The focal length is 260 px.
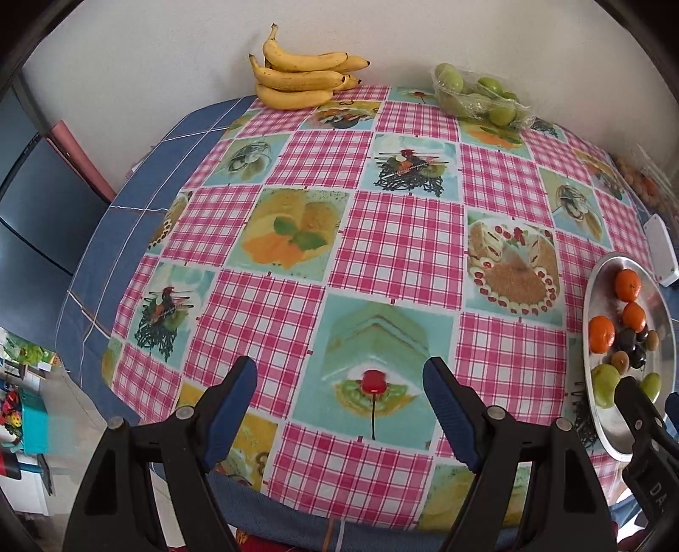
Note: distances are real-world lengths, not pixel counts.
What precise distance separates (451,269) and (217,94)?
2.302 feet

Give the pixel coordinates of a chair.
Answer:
(38, 204)

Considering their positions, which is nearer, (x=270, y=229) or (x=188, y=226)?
(x=270, y=229)

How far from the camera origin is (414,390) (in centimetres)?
19.0

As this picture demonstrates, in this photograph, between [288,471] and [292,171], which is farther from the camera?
[292,171]

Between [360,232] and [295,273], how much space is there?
0.255 feet

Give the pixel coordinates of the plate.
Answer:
[611,437]

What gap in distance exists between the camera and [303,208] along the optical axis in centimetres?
28.4

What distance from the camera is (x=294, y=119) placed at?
374mm

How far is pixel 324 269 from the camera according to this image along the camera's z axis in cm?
24.8

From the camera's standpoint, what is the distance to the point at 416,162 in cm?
29.0

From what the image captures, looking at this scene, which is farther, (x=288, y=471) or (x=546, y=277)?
(x=546, y=277)

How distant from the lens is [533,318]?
0.636 ft

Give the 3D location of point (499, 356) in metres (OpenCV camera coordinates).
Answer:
(0.138, 0.055, 0.188)

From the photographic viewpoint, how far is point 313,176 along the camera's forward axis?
0.30 metres

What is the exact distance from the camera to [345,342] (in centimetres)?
21.5

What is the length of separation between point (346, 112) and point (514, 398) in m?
0.46

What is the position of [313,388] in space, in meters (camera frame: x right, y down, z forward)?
(-0.020, 0.079, 0.203)

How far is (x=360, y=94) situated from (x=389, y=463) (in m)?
0.56
